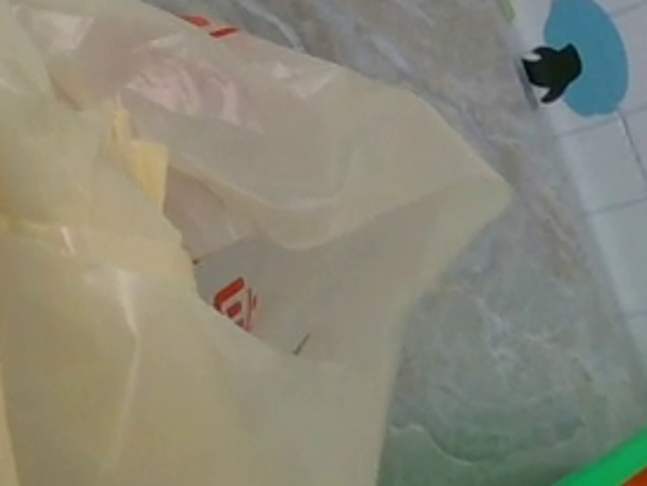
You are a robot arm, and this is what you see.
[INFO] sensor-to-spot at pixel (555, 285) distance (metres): 0.613
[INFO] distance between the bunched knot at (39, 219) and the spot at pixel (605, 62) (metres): 0.614
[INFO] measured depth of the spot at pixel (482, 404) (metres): 0.537
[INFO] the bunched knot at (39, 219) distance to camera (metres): 0.100
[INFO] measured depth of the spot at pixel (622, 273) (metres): 0.681
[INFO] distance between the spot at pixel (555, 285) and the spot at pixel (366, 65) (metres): 0.193
